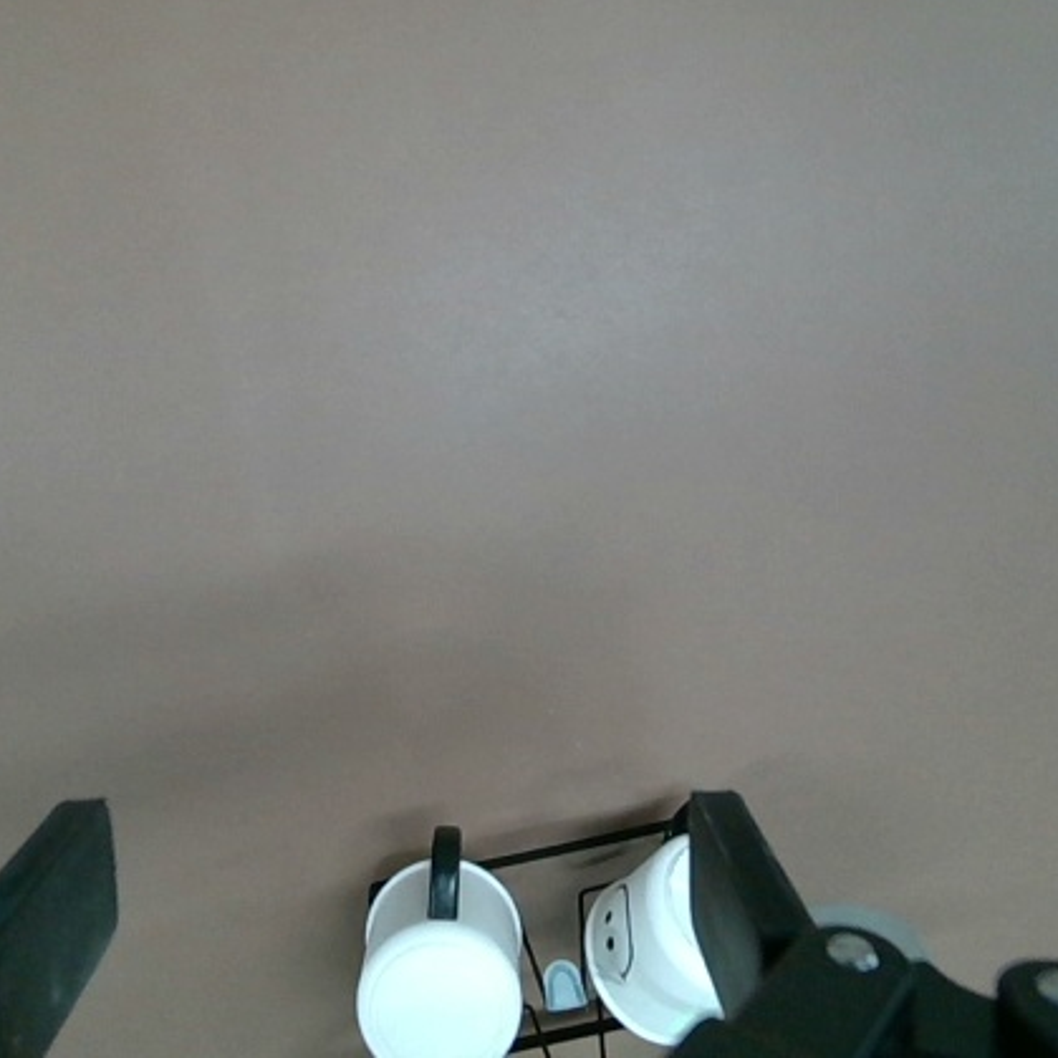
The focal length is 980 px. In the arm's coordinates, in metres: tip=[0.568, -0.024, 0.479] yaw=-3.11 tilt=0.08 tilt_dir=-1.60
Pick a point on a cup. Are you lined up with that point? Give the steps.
Cup: pixel (438, 996)
Spot straight below the gripper: (441, 524)
Gap right in the image: about -0.002 m
Gap up in the image: about -0.235 m
Image right, in the arm's axes = (cos(yaw), sin(yaw)) = (cos(-3.11), sin(-3.11)) = (-1.000, -0.032)
Image up, in the arm's axes = (-sin(yaw), cos(yaw)) = (0.032, -1.000)
Move = gap right * image right + gap up * image up = -0.002 * (-1.000, -0.032) + (-0.235) * (0.032, -1.000) = (-0.006, 0.235) m
Goal = tip + move = (0.568, -0.024) + (-0.006, 0.235) = (0.562, 0.211) m
Distance to move = sqrt((-0.006)^2 + 0.235^2) = 0.235 m
Lined up (within 0.02 m)? 0.235 >= 0.02, so no
